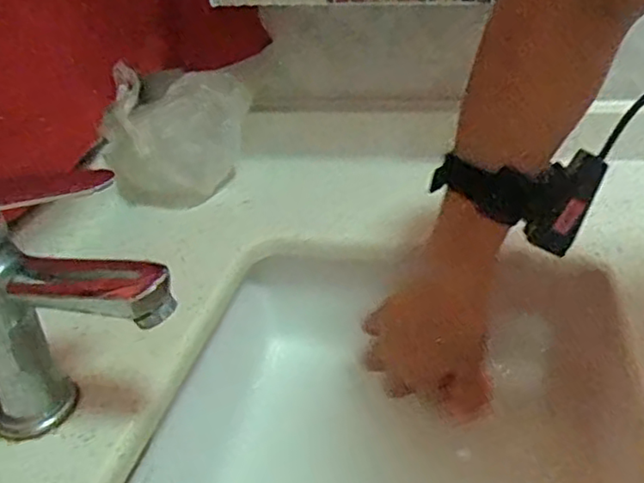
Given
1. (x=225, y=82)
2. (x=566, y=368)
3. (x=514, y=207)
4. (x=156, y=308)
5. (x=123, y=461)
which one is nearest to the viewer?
(x=156, y=308)

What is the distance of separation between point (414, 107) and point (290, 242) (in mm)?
213

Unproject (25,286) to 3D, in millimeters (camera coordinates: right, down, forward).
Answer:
(-159, 24, 334)

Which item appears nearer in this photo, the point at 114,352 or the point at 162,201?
the point at 114,352

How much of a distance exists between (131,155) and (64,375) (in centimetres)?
24.6

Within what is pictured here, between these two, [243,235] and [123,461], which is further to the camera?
[243,235]

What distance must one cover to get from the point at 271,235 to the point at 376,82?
0.704 ft

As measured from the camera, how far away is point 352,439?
1.798 ft

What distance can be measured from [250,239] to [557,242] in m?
0.262

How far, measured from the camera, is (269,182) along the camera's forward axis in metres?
0.657

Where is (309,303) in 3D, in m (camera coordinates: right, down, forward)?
(-0.012, 0.061, 0.625)

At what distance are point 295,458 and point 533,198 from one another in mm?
284

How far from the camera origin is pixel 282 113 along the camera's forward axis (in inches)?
26.59

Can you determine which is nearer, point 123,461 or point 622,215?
point 123,461

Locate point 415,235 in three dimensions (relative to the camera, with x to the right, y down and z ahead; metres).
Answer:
(0.083, -0.006, 0.566)

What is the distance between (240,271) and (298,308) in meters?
0.101

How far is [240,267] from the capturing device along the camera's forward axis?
54.6 cm

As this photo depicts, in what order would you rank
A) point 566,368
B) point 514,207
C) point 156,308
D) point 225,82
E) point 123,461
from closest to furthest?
1. point 156,308
2. point 123,461
3. point 514,207
4. point 566,368
5. point 225,82

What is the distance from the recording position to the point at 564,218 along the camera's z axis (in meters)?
0.432

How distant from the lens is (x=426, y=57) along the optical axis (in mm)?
661

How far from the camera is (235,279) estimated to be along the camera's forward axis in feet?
1.761

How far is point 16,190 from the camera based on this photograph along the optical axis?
12.53 inches

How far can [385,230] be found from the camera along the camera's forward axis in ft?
1.882
